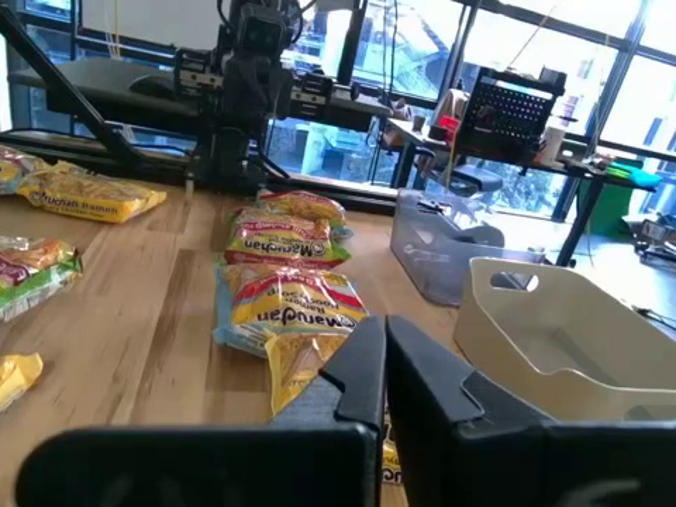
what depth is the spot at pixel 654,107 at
It's 4.062m away.
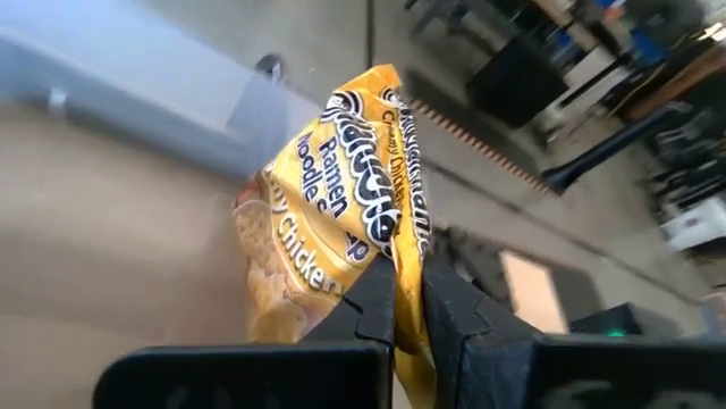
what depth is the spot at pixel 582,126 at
It's 4.373m away.
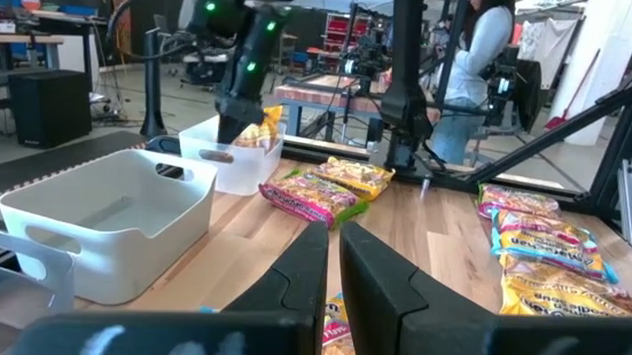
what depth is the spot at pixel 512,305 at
It's 0.370m away.
